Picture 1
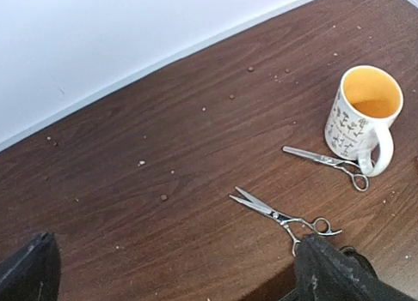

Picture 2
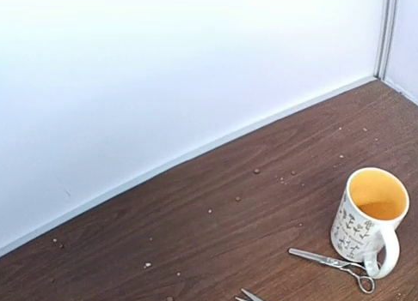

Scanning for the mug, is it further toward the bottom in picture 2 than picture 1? yes
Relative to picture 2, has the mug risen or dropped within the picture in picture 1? risen
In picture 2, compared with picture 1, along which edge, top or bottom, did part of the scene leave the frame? bottom
